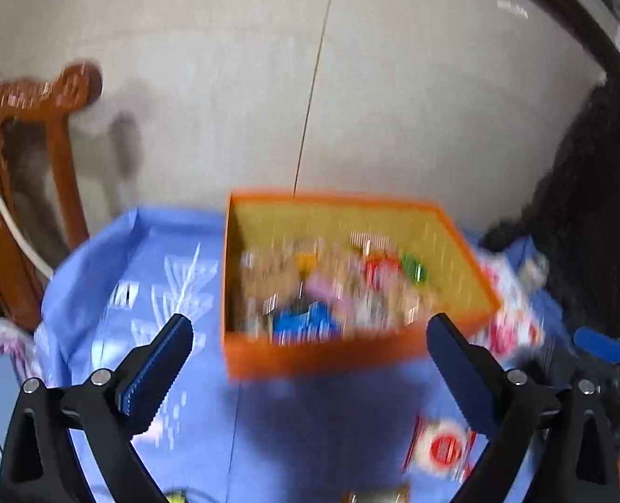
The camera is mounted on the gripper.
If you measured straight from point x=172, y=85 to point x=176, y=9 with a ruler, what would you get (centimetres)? 11.7 cm.
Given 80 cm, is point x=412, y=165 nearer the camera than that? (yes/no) Yes.
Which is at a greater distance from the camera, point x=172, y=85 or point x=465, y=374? Point x=172, y=85.
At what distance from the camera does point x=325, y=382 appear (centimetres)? 33.3 cm.
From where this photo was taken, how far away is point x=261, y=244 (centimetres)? 44.6 cm.
